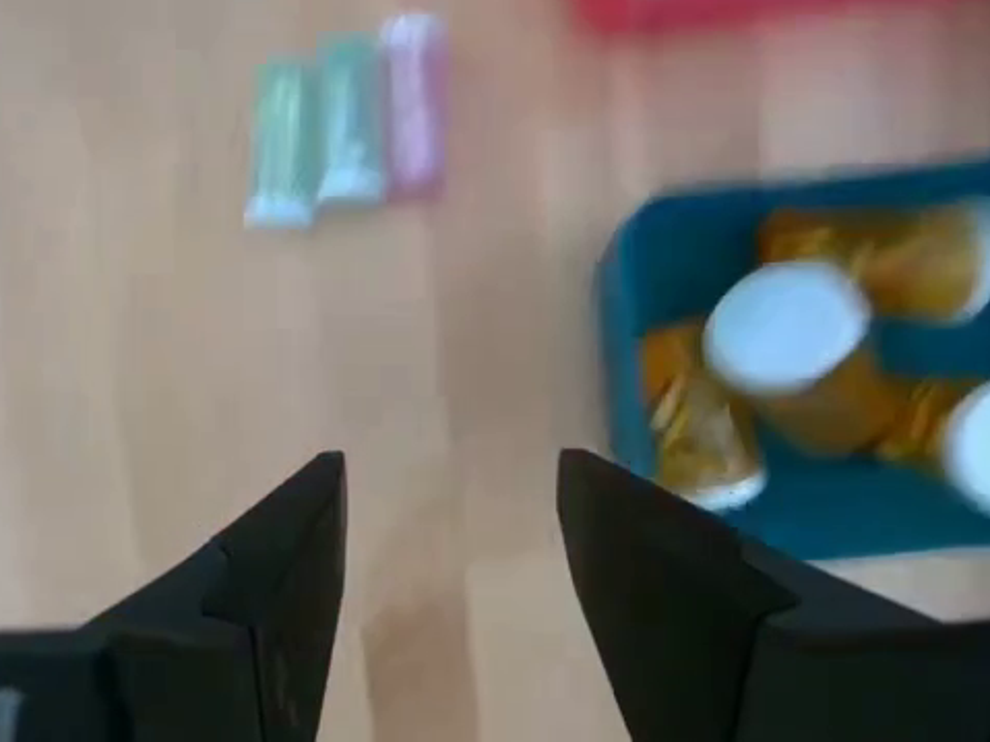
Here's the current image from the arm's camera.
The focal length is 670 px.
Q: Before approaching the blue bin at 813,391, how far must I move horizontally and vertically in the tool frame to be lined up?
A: The sideways and vertical offset from the gripper's axis to the blue bin at 813,391 is 13 centimetres to the right and 3 centimetres down.
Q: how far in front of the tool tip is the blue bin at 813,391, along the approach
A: Around 11 centimetres forward.
